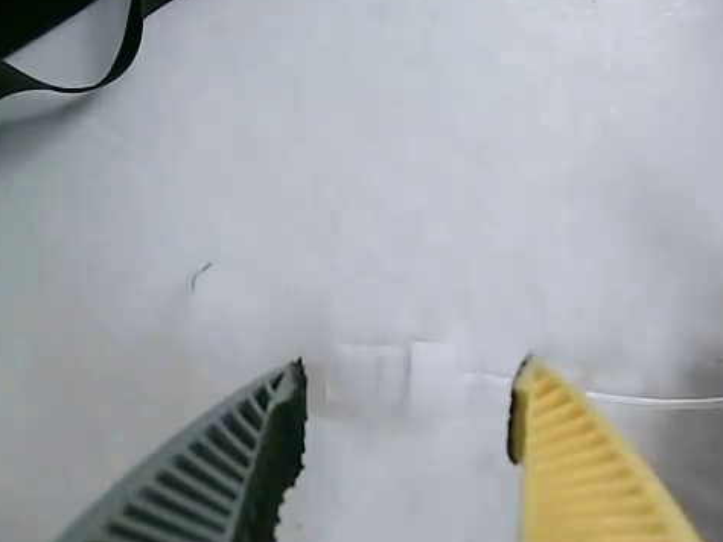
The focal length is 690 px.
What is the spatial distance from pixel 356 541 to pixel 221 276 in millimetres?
93

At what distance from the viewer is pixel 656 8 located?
0.316 metres

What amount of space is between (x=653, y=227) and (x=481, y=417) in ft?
0.337

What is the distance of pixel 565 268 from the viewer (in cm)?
24.6

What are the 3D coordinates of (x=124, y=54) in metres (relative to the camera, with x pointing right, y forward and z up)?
(-0.096, 0.272, 0.087)

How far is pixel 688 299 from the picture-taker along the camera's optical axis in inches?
9.76

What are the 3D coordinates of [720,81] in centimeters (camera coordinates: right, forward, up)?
(15.5, 29.9, 8.2)

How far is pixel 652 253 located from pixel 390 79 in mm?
121

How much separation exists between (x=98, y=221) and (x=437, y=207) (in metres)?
0.121

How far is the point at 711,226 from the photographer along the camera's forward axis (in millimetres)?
264

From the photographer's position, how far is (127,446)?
0.676 feet

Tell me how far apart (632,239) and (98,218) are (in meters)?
0.192

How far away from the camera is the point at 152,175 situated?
9.76 inches

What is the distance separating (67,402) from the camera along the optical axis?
0.210 m

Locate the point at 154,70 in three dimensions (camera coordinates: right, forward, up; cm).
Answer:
(-8.3, 27.0, 8.0)

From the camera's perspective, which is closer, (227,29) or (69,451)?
(69,451)

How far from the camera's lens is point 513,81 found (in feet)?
0.941

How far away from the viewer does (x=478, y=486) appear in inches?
8.29

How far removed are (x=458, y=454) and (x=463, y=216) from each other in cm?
8.4
